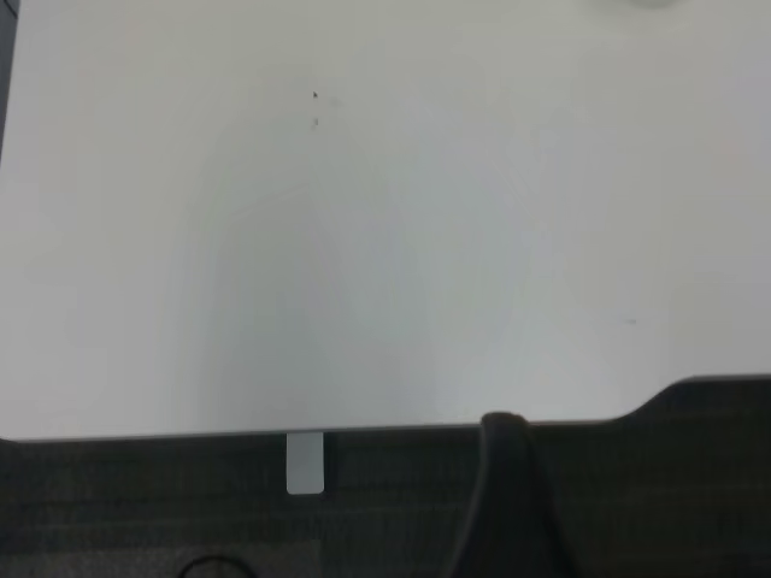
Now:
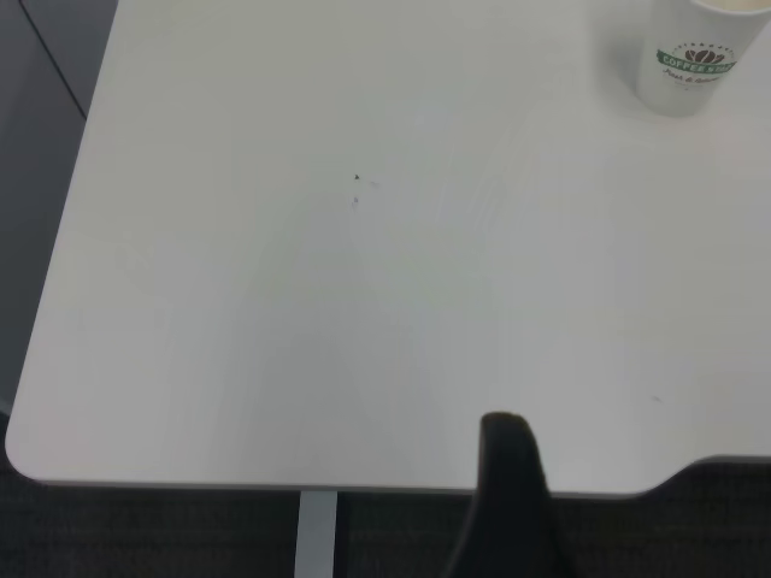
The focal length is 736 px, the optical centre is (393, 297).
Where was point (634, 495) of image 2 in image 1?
[612, 419]
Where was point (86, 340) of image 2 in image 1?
[40, 291]
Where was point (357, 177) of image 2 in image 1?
[315, 95]
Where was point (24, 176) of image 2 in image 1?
out of view
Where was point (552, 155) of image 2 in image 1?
[524, 62]
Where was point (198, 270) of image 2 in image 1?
[152, 209]
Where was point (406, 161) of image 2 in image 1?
[368, 76]
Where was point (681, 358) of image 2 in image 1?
[659, 278]
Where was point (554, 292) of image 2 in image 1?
[529, 214]
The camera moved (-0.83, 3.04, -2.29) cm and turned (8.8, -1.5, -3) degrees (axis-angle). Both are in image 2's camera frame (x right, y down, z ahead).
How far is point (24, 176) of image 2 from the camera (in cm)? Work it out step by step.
Same point in image 1: out of view, so can't triangulate
Depth by eye ~ 89.6 cm
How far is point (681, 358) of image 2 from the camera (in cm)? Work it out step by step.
Same point in image 1: (659, 278)
Lens distortion: small
With the camera's turn undone = (659, 278) rotated by (-8.8, 1.5, 3) degrees = (681, 407)
Shift in y = 407 - 358 = 49 px
Pixels from centre = 407 - 297 = 110 px
Depth = (focal length * move down - pixels from centre * move ahead) / shift = (736 * 3.04 - 110 * (-2.29)) / 49 = (2237.44 - (-251.9)) / 49 = 2489.34 / 49 = 50.8 cm
